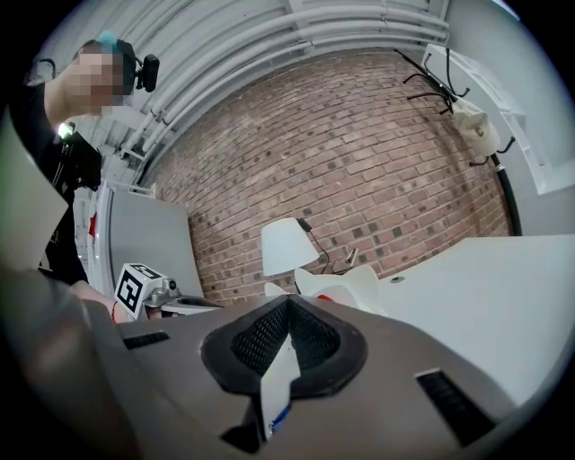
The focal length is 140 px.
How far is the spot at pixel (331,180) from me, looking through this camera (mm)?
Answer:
630 mm
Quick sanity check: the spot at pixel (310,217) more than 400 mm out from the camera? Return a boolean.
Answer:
True
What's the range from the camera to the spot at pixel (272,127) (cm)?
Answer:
74.9 cm
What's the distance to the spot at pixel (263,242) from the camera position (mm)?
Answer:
479 mm
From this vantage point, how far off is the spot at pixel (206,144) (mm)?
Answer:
932 mm
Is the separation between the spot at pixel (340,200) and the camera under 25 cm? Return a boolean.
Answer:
False
